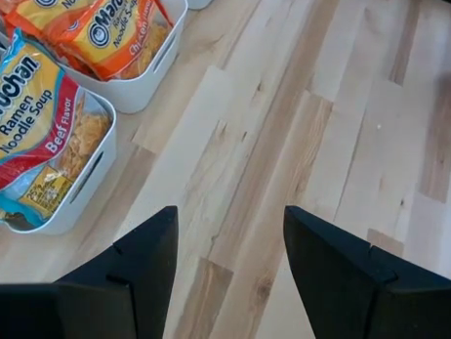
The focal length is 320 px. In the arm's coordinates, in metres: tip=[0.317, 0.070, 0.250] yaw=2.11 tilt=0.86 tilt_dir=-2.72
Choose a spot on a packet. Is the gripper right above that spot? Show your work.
Packet: at (14, 143)
Going straight down, the gripper lands at: (181, 299)
Error right in the image ≈ -0.145 m
Error up in the image ≈ 0.102 m
Image right, in the arm's axes = (cos(yaw), sin(yaw)) = (cos(2.11), sin(2.11)) = (-0.513, 0.858)
Image up, in the arm's axes = (-sin(yaw), cos(yaw)) = (-0.858, -0.513)
Move = error right × image right + error up × image up = -0.145 × (-0.513, 0.858) + 0.102 × (-0.858, -0.513) = (-0.013, -0.177) m
New position = tip + move = (0.317, 0.070) + (-0.013, -0.177) = (0.304, -0.107) m
Length of the move = √((-0.013)² + (-0.177)²) = 0.177 m
Lined up (within 0.02 m)? 0.177 ≥ 0.02, so no
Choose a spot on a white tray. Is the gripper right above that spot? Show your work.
White tray: at (128, 93)
Going straight down, the gripper lands at: (181, 299)
Error right in the image ≈ -0.068 m
Error up in the image ≈ 0.194 m
Image right, in the arm's axes = (cos(yaw), sin(yaw)) = (cos(2.11), sin(2.11)) = (-0.513, 0.858)
Image up, in the arm's axes = (-sin(yaw), cos(yaw)) = (-0.858, -0.513)
Move = error right × image right + error up × image up = -0.068 × (-0.513, 0.858) + 0.194 × (-0.858, -0.513) = (-0.132, -0.158) m
New position = tip + move = (0.317, 0.070) + (-0.132, -0.158) = (0.185, -0.088) m
Length of the move = √((-0.132)² + (-0.158)²) = 0.206 m
Lined up (within 0.02 m)? 0.206 ≥ 0.02, so no
